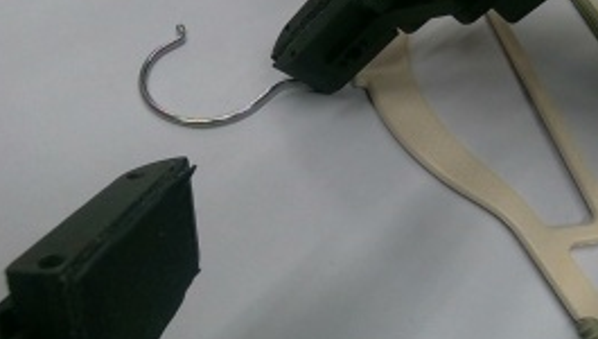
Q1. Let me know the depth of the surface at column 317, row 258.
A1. 144mm

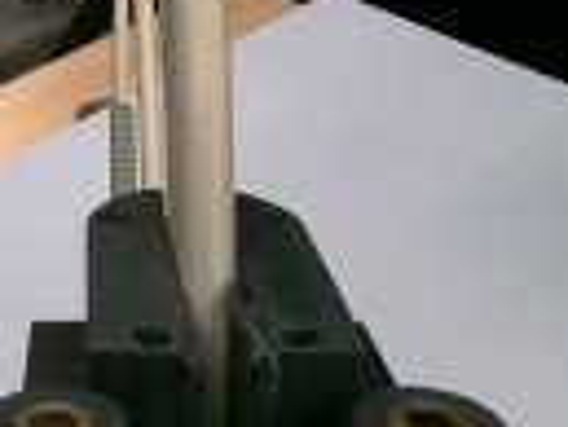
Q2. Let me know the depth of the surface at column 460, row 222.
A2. 593mm

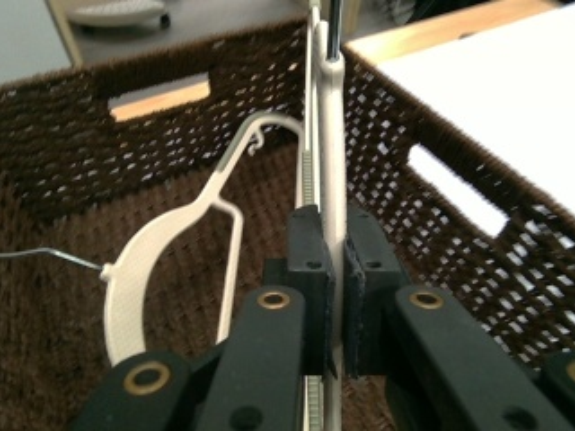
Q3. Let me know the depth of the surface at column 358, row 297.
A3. 80mm

